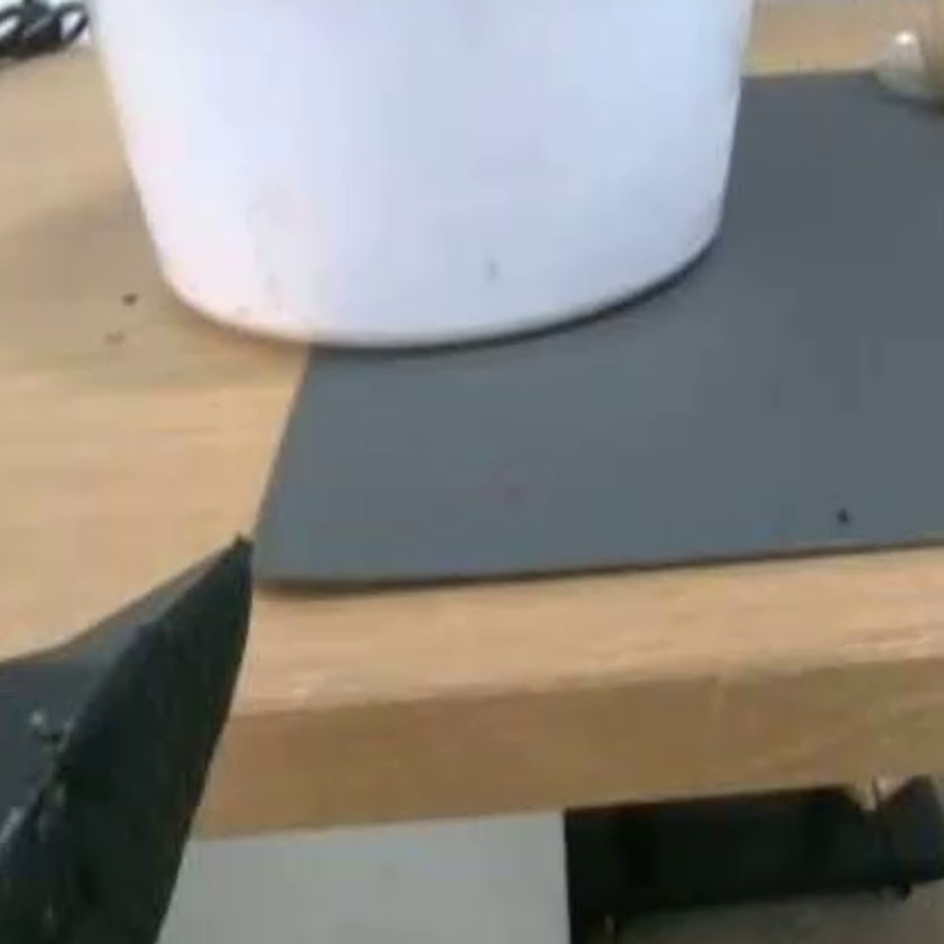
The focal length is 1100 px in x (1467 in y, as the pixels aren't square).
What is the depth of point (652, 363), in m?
0.31
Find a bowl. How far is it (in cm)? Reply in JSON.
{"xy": [402, 88], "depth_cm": 27.3}
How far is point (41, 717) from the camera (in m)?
0.09
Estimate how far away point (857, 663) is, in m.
0.22
